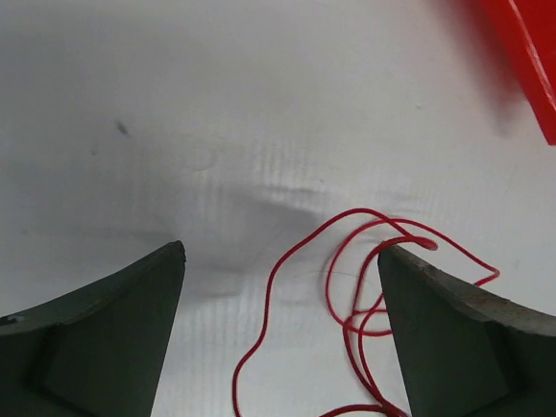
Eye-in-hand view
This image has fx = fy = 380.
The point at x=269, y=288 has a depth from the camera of 0.171 m.
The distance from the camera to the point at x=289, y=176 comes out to 0.166 m.
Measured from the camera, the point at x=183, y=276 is 0.150 m away.
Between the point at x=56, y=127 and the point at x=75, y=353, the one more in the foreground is the point at x=75, y=353.
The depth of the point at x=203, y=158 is 0.153 m.
